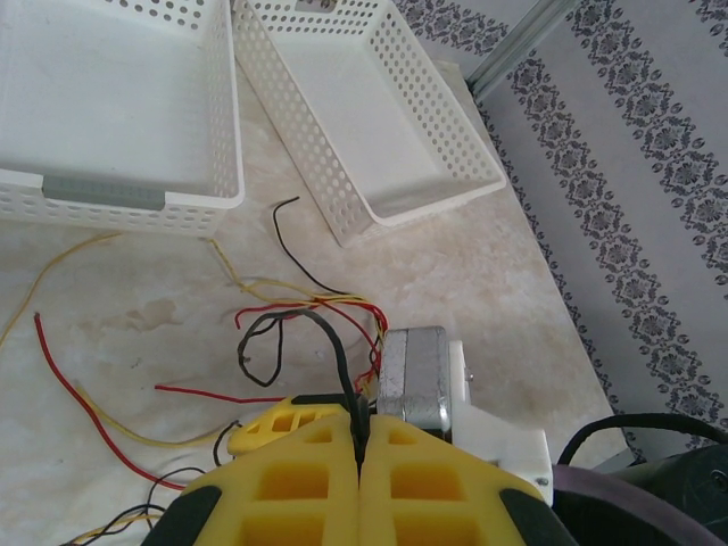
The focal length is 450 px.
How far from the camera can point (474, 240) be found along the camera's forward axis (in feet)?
2.127

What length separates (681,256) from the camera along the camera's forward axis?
0.626m

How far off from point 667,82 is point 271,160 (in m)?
0.567

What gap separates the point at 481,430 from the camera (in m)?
0.138

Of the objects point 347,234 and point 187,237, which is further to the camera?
point 347,234

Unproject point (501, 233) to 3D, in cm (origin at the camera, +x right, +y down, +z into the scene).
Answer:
(22.3, -6.6, 68.9)

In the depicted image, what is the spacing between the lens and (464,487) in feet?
0.215

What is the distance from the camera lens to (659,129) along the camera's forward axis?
0.639 meters

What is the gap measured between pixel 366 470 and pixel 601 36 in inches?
33.02

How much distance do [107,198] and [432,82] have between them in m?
0.477

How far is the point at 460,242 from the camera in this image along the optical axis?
63.1cm

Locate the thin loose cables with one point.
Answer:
(324, 302)

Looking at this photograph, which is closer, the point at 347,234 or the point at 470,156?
the point at 347,234

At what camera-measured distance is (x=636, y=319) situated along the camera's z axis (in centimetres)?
68.1

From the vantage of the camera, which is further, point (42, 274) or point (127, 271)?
point (127, 271)

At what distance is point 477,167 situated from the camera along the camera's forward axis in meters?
0.623

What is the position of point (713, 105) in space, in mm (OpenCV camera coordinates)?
(472, -227, 585)

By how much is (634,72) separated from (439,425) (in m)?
0.740
